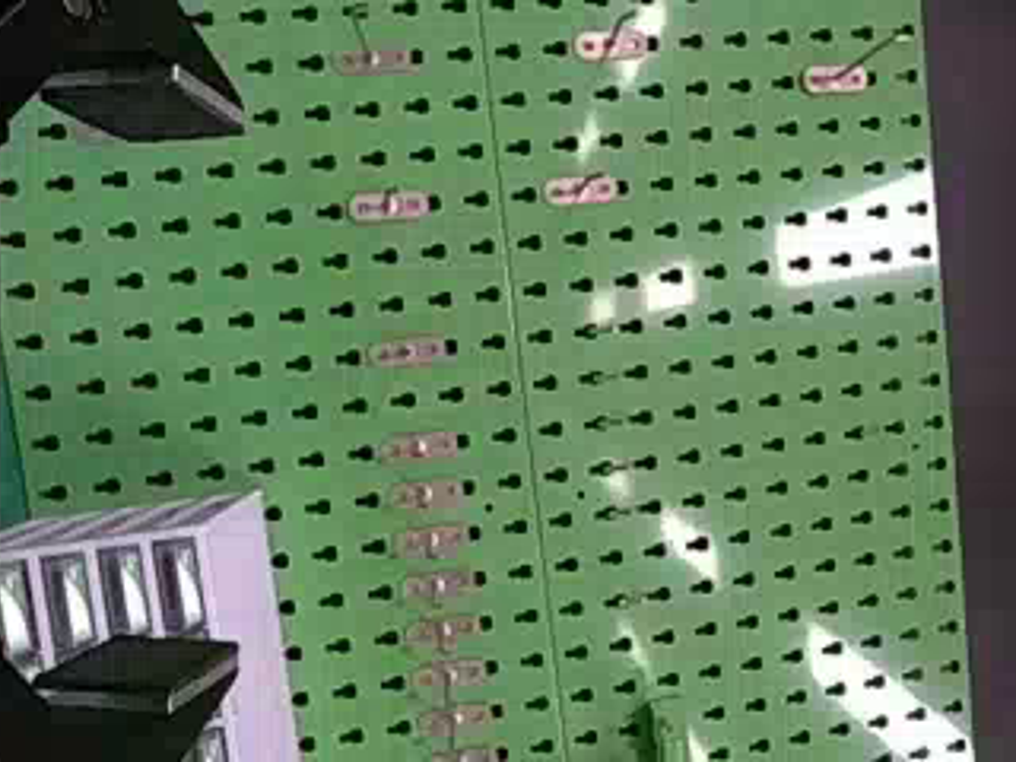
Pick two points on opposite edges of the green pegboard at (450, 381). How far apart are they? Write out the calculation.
Actual span ≈ 99.7 cm
Opposite edges: (15, 385), (946, 377)
Span in the image = √((946 − 15)² + (385 − 377)²) = 931 px
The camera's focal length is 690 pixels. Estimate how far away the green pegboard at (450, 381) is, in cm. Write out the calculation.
Depth = focal length × actual span ÷ span in the image = 690 × 99.7 ÷ 931 = 73.9 cm
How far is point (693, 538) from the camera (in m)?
0.767
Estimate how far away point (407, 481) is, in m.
0.721
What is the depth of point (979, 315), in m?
1.821
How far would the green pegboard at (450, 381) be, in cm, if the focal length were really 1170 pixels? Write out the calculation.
Depth = focal length × actual span ÷ span in the image = 1170 × 99.7 ÷ 931 = 125.3 cm
